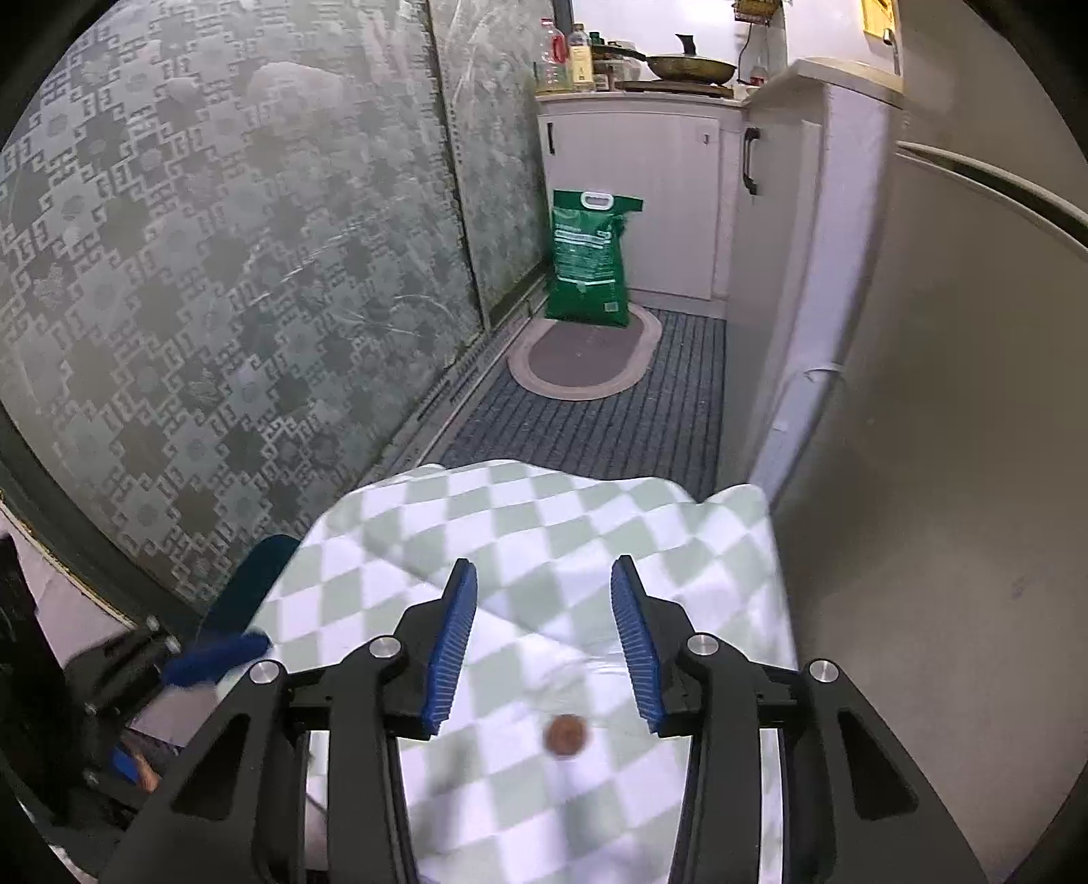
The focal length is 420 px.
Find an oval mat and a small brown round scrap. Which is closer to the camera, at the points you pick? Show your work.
Oval mat: pixel (585, 353), depth ≈ 114.0 cm
Small brown round scrap: pixel (567, 736), depth ≈ 16.6 cm
Comparison: 16.6 < 114.0
Closer: small brown round scrap
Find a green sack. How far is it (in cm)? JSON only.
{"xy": [589, 259], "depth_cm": 113.6}
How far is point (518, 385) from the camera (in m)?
1.07
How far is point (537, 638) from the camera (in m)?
0.20
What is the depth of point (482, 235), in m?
0.96
